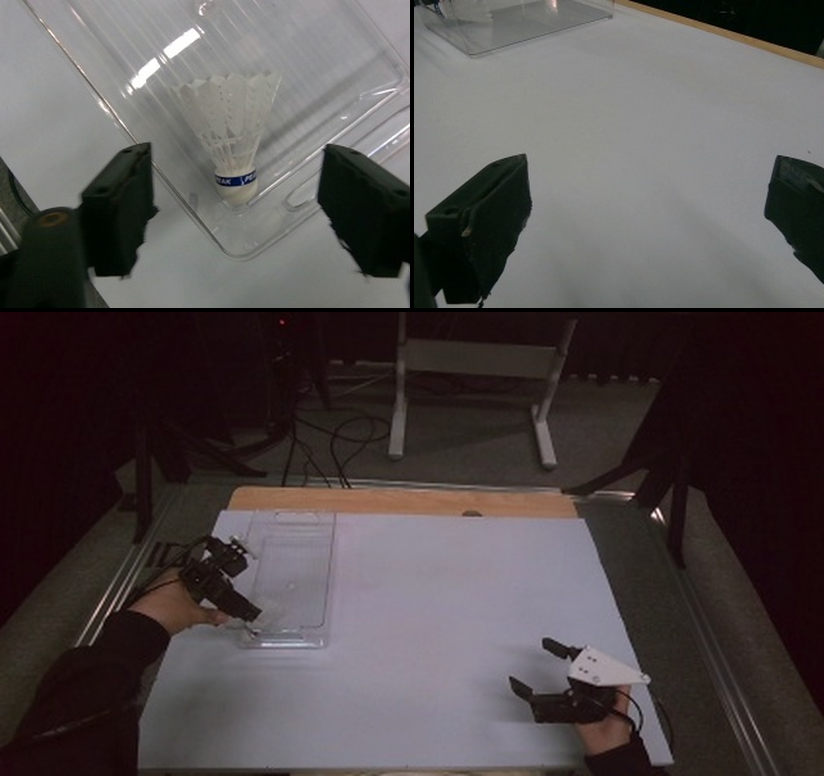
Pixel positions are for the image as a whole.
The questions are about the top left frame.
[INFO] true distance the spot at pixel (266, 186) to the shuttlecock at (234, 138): 2.2 inches.
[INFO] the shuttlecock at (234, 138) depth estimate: 6.2 inches.
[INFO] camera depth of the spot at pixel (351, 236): 3.2 inches.
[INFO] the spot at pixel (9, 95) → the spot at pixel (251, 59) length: 7.0 inches.
